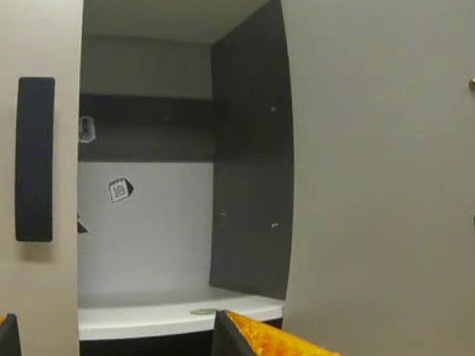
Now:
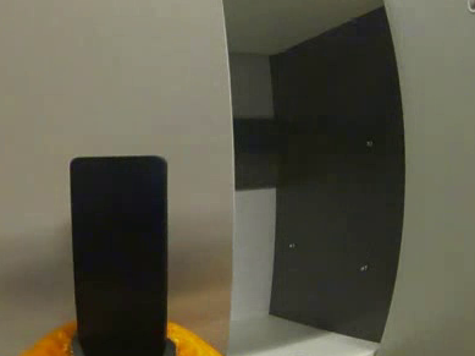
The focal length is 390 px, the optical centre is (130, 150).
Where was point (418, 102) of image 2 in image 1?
[303, 67]
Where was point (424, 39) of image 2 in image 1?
[307, 14]
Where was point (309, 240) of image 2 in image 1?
[236, 206]
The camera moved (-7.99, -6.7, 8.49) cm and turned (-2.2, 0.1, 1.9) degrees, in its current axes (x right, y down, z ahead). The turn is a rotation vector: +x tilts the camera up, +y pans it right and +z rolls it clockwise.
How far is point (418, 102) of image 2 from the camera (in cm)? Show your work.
In image 1: (303, 67)
Lens distortion: too large to triangulate
Depth ≈ 27.2 cm
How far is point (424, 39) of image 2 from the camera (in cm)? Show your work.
In image 1: (307, 14)
Lens distortion: too large to triangulate
Depth ≈ 25.4 cm
